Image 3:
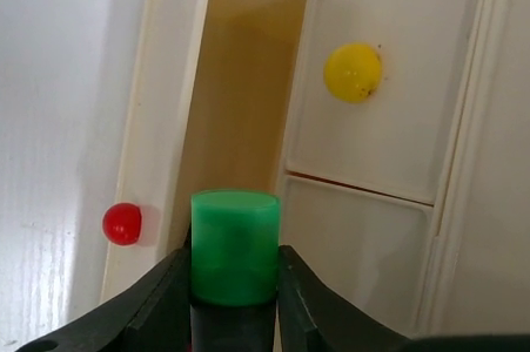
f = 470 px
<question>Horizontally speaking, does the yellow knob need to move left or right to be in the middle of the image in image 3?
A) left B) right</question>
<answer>A</answer>
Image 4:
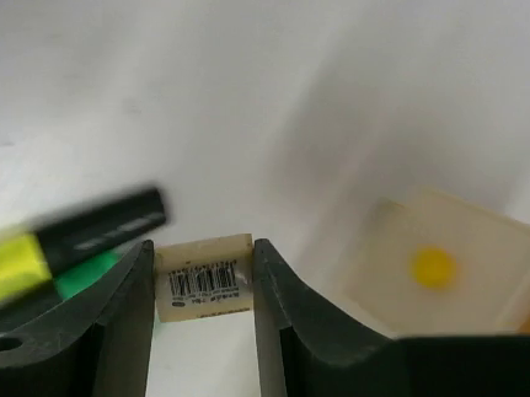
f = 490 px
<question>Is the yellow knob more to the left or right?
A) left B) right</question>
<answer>B</answer>
